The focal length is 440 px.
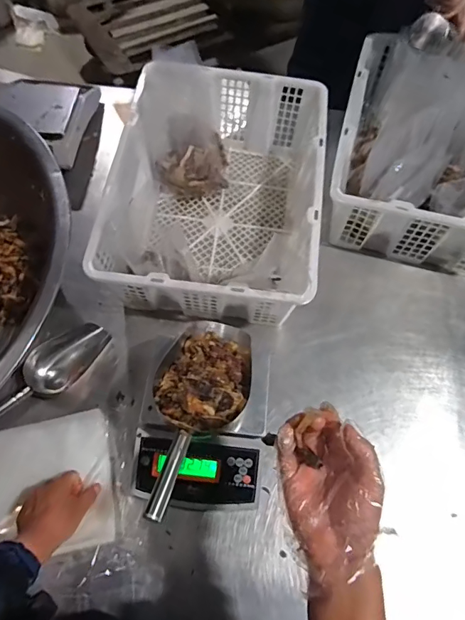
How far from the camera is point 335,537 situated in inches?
14.76

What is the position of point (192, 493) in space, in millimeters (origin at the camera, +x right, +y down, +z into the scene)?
(-57, 262, 628)

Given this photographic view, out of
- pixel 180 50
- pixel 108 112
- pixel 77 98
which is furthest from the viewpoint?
pixel 108 112

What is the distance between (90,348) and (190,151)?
43.2cm

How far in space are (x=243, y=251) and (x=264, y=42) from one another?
73.64 inches

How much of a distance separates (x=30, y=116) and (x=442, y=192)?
31.96 inches

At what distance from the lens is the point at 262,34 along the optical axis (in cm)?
222.5

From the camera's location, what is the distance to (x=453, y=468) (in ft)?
2.298

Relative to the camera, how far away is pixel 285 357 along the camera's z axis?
79.0 centimetres

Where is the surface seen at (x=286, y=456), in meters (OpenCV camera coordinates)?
(0.050, 0.134, 0.403)

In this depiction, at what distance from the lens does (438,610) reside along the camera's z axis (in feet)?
2.035

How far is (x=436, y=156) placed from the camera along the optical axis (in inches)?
27.83

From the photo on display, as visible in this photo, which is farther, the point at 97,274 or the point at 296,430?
the point at 97,274

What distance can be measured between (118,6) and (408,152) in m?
2.123

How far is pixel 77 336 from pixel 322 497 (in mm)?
525

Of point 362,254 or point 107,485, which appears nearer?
point 107,485

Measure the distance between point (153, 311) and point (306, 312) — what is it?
0.941ft

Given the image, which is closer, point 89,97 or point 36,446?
point 36,446

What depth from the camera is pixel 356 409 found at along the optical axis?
29.39 inches

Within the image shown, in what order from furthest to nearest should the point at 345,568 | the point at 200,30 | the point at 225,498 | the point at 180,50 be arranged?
the point at 200,30 > the point at 180,50 > the point at 225,498 > the point at 345,568

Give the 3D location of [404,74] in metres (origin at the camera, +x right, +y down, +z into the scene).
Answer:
(0.321, -0.439, 0.818)

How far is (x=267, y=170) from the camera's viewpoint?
970 mm

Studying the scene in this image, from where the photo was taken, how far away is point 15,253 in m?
0.817
